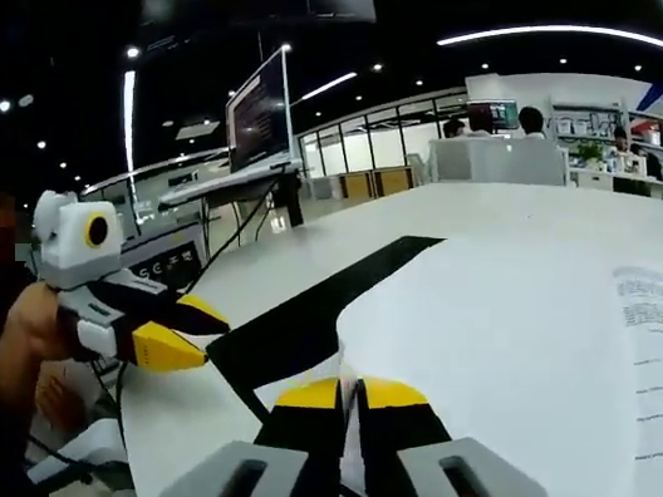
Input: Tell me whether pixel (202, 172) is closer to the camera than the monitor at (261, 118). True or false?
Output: false
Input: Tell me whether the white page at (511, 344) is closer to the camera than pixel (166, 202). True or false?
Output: true
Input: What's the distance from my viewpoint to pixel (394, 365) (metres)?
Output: Its depth is about 0.142 metres.
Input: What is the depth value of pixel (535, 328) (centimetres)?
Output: Roughly 13.3 centimetres.
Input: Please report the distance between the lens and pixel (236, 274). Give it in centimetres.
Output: That's 39.2 centimetres.
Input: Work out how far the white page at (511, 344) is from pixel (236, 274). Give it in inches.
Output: They're about 14.6 inches apart.
